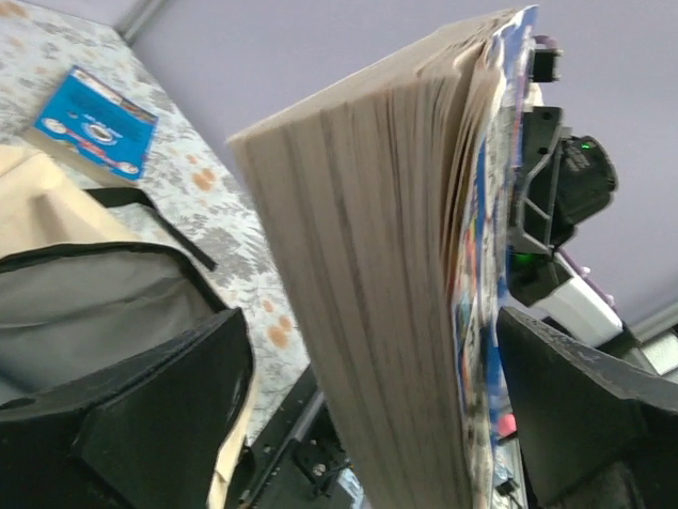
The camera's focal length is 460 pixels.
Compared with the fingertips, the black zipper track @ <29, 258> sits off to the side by 236 mm to the left.
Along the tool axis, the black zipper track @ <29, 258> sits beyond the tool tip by 120 mm.
